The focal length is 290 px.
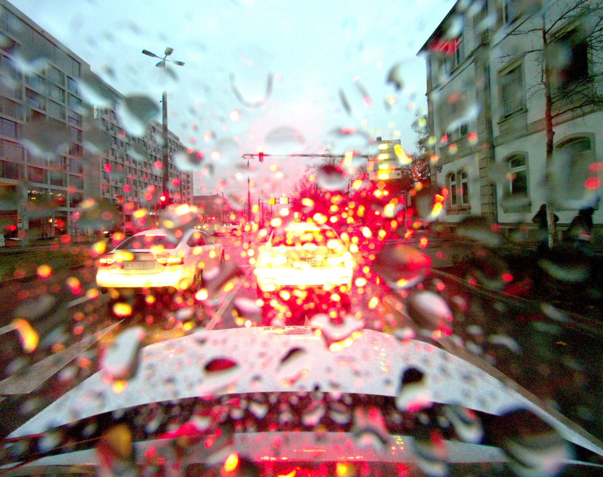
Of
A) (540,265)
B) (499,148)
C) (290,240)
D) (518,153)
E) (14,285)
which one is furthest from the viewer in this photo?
(499,148)

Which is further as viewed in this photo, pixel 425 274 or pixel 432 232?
pixel 432 232

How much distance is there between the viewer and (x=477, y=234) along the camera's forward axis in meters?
14.9

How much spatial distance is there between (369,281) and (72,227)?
64342 millimetres

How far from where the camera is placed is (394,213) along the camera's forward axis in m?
78.5

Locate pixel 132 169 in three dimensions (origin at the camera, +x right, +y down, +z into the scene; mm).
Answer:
(-42652, -17057, 67751)

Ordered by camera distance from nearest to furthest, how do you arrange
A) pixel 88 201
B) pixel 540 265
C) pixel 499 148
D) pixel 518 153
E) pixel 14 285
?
pixel 540 265
pixel 14 285
pixel 518 153
pixel 499 148
pixel 88 201

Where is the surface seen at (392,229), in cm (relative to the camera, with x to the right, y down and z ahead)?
(1118, -126, 3688)

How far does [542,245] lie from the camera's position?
1016 centimetres

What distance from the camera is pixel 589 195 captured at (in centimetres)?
986

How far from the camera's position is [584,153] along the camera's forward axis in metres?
9.88

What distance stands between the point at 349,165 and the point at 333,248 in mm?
12511

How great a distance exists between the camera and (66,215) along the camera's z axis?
4959 cm

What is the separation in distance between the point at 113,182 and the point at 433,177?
216 ft

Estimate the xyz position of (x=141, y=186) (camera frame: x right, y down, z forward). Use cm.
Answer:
(-4291, -1358, 7228)

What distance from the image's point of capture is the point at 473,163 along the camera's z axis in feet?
48.9

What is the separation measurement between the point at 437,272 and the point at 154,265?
22.7 ft

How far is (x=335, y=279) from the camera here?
16.5 ft

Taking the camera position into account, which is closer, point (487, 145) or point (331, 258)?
point (331, 258)

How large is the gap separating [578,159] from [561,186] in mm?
1232

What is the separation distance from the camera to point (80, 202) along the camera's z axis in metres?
55.4

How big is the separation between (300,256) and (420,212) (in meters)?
12.9
